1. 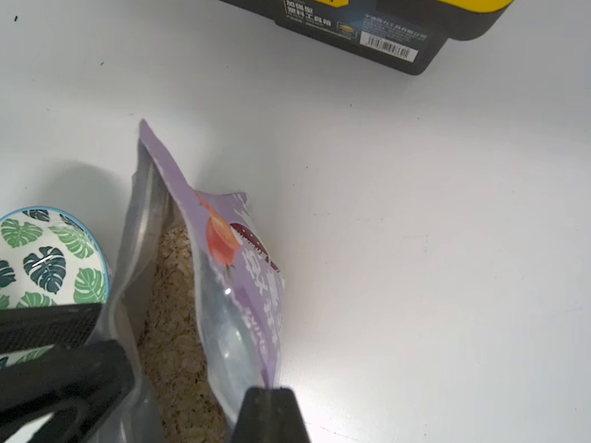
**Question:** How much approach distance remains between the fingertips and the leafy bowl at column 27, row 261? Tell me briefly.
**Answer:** 8.0 inches or so.

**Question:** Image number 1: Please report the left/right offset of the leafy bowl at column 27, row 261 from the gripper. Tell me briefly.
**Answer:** 8.2 inches to the left, more or less.

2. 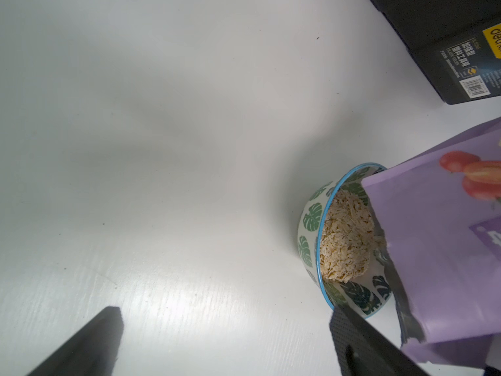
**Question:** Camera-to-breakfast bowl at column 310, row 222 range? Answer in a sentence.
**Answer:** I'd estimate 6.8 inches.

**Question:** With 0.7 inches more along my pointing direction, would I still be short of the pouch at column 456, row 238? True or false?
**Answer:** true

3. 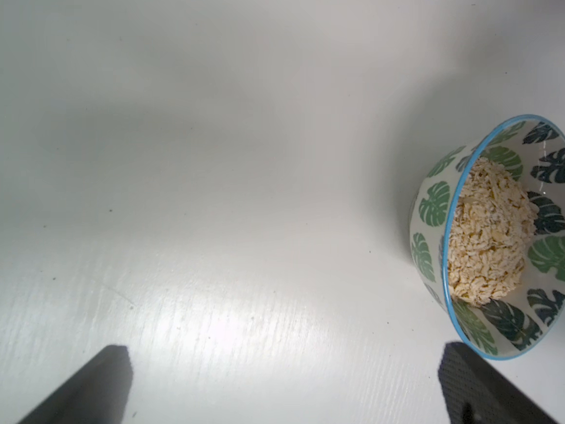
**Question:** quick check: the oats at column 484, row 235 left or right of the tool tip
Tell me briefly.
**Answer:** Right!

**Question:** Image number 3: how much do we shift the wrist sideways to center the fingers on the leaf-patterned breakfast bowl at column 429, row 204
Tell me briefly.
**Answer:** Just about 3.0 inches to the right.

